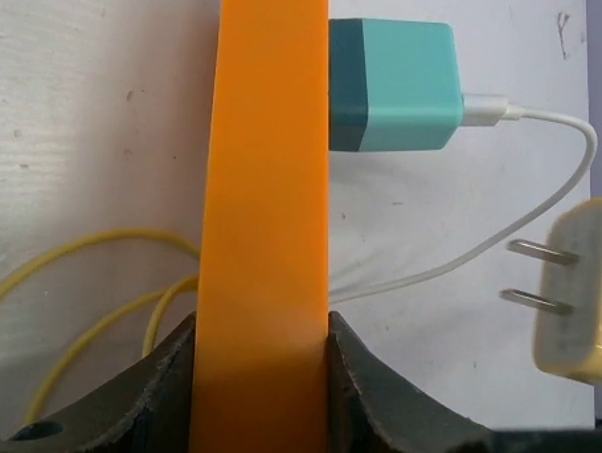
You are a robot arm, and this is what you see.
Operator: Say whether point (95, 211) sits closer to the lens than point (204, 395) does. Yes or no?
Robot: no
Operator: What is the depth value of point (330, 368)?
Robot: Approximately 11.6 centimetres.
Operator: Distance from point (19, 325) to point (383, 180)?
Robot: They're about 18.4 centimetres apart.
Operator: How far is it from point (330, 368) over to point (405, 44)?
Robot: Around 11.5 centimetres, point to point.
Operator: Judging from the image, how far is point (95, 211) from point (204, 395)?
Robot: roughly 7.2 centimetres
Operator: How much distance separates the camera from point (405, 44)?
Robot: I'd estimate 17.6 centimetres.
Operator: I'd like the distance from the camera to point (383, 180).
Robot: About 26.9 centimetres.
